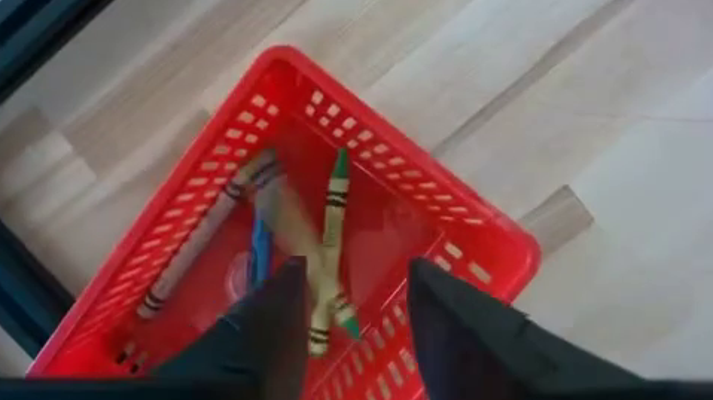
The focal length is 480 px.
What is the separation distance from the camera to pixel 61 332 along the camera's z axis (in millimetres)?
153

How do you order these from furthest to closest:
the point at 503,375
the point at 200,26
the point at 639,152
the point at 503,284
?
the point at 639,152 > the point at 200,26 > the point at 503,284 > the point at 503,375

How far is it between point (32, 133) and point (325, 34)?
0.443 feet

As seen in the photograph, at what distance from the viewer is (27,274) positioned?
19.5 centimetres

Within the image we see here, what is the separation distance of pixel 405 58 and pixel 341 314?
0.114 metres

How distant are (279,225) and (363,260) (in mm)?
41

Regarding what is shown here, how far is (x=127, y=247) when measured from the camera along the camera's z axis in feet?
0.499

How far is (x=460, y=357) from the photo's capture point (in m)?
0.076

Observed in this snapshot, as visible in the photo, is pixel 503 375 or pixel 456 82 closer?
pixel 503 375

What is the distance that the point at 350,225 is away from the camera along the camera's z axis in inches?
8.36

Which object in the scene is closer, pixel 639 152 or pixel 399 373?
pixel 399 373

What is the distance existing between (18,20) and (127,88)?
0.048m

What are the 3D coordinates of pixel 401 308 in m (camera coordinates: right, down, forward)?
(0.019, 0.048, 0.214)

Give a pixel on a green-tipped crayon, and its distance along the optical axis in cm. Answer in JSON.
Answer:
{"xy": [329, 246], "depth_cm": 20.6}

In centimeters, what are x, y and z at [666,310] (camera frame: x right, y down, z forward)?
(14.1, 5.1, 23.3)

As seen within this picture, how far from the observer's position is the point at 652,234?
0.227 m

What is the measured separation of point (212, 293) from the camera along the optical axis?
209 millimetres

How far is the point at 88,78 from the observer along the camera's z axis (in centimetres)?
19.7
